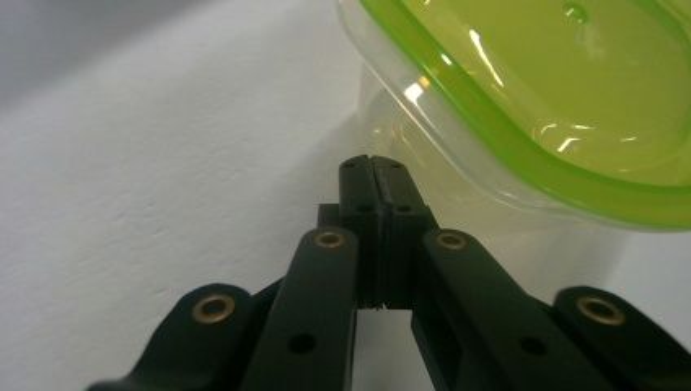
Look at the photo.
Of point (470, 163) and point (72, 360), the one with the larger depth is point (470, 163).
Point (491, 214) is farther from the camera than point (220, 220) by 0.023 metres.
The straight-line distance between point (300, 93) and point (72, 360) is 0.108 metres.
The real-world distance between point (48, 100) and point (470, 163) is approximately 0.146 metres.
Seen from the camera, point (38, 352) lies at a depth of 0.091 metres.
